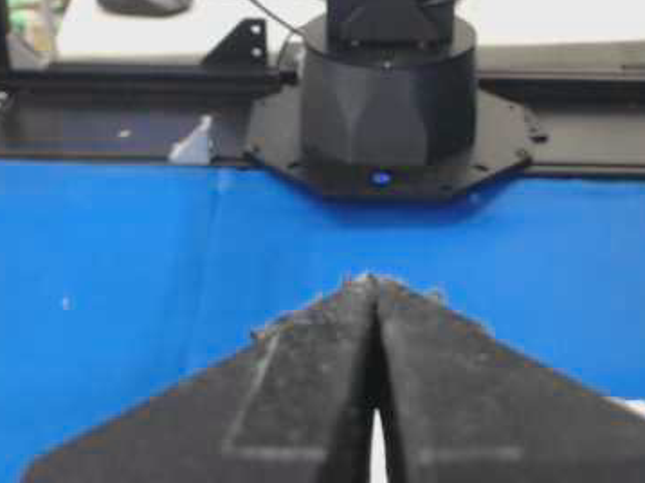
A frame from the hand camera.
Q: Is point (525, 377) nearer the camera than point (382, 155), or is it the reverse?
A: point (525, 377)
Q: Can you tell how far point (13, 226) is from the camera? (in metres)
A: 0.770 metres
Q: Could you estimate how far point (377, 22) is from the camera? (in metres)
A: 0.805 metres
Q: Quick one: depth of point (445, 231)? (in metres)
A: 0.771 metres
